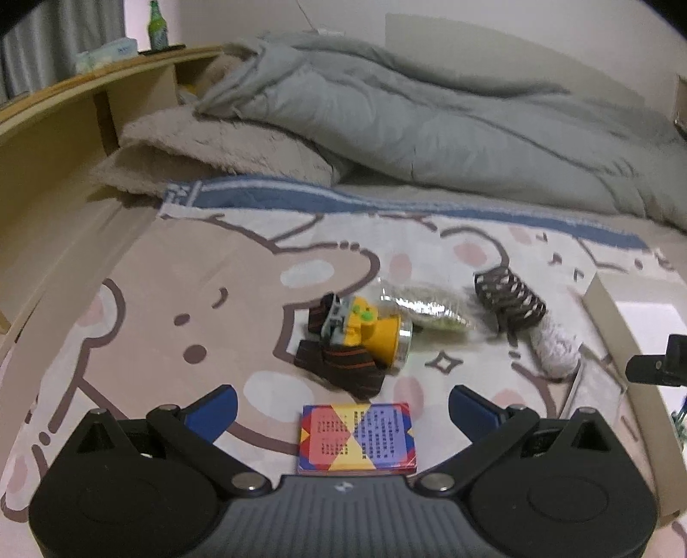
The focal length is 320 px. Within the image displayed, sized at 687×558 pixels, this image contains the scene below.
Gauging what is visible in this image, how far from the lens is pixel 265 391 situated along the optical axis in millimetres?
275

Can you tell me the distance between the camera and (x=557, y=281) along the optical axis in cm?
37.1

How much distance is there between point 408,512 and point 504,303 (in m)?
0.292

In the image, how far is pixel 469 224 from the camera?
0.436 m

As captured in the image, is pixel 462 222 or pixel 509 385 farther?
pixel 462 222

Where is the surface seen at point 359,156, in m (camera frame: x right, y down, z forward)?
(0.030, -0.289, 0.539)

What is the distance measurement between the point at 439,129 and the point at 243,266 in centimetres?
46.6

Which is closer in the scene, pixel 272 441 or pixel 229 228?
pixel 272 441

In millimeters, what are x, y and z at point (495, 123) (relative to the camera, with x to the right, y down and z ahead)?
(331, -414, 553)

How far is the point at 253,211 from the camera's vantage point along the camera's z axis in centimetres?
45.5

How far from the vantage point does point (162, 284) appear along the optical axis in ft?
1.132

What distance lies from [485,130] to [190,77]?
0.963 meters

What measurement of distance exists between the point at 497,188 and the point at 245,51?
0.552 metres

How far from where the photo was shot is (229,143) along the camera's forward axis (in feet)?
1.480

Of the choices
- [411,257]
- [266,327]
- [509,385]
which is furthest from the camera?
[411,257]

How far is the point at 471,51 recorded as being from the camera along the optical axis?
28.95 inches

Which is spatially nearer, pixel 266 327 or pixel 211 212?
pixel 266 327

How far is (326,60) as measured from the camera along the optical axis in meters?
0.564

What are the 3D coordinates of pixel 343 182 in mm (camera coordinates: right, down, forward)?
(0, -267, 616)

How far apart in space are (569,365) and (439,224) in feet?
0.872

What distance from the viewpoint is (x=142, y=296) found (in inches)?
12.73

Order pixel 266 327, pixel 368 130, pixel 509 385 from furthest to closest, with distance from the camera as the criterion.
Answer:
1. pixel 368 130
2. pixel 266 327
3. pixel 509 385

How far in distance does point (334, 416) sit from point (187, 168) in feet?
1.592
